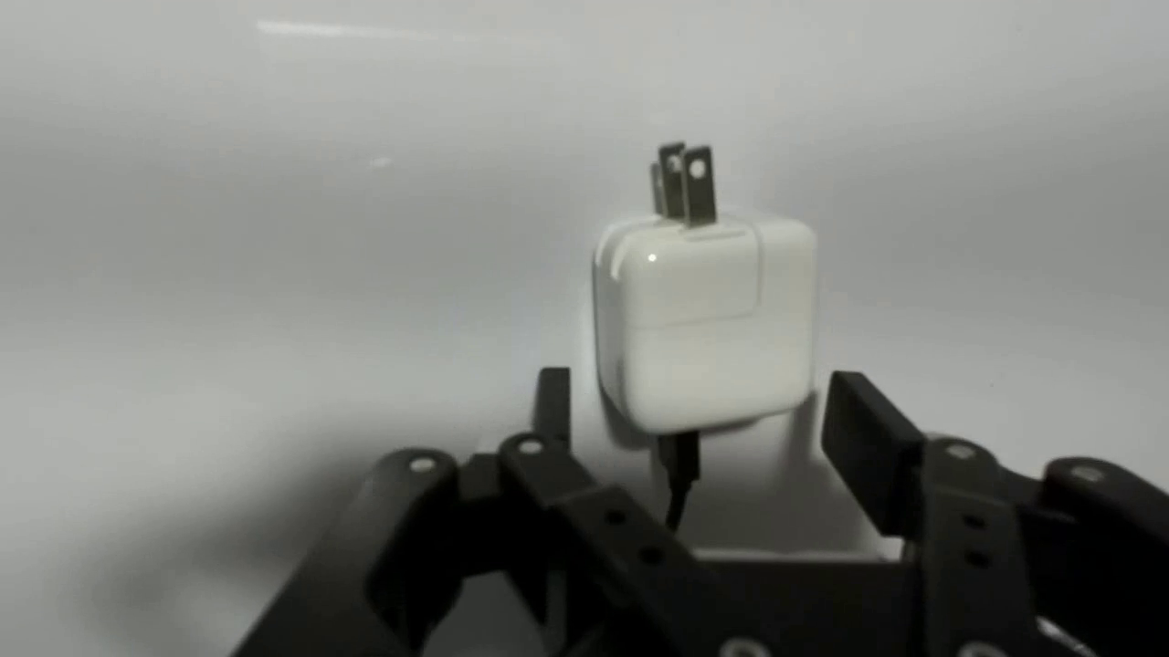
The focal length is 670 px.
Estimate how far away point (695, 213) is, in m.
0.147
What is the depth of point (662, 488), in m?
0.189
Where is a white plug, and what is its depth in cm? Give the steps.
Pixel: (704, 275)
Edge pixels: (701, 148), (708, 426)
Span in the image = sqrt((708 - 701)^2 + (426 - 148)^2) = 278 px
Real span ≈ 6.1 cm
Distance from the camera = focal length * real span / span in the image = 670 * 6.1 / 278 = 14.7 cm
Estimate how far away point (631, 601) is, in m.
0.079
